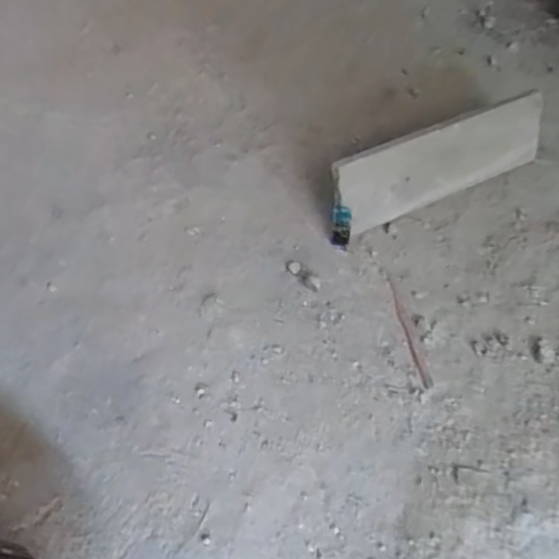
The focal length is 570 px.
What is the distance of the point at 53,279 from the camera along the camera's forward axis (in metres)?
0.661

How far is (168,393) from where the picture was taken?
60.2 centimetres

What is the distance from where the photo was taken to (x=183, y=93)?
33.78 inches

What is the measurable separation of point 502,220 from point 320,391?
366 mm

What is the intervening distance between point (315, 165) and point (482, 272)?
0.868 ft

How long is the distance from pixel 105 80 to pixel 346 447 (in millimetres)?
671

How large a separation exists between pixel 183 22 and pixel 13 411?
727mm

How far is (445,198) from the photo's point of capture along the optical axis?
78.6 centimetres

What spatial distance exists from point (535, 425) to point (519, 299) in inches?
6.28

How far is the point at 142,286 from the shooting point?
2.195ft

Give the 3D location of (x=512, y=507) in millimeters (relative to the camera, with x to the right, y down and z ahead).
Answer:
(225, 220, 545)

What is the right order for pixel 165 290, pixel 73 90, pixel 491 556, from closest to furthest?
pixel 491 556 → pixel 165 290 → pixel 73 90

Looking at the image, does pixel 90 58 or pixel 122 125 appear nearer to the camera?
pixel 122 125

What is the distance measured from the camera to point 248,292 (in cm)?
67.2

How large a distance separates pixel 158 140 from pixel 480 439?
0.566 m

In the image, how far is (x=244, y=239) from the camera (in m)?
0.722

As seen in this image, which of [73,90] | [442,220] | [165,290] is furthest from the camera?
[73,90]

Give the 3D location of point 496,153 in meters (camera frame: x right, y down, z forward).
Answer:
(0.294, -0.170, 0.767)

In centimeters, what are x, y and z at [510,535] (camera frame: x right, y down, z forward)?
(21.6, 24.0, 53.0)

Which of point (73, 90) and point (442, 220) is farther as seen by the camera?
point (73, 90)

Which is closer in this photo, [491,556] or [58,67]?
[491,556]

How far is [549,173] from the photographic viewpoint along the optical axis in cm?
83.6

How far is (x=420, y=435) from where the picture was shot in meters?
0.588
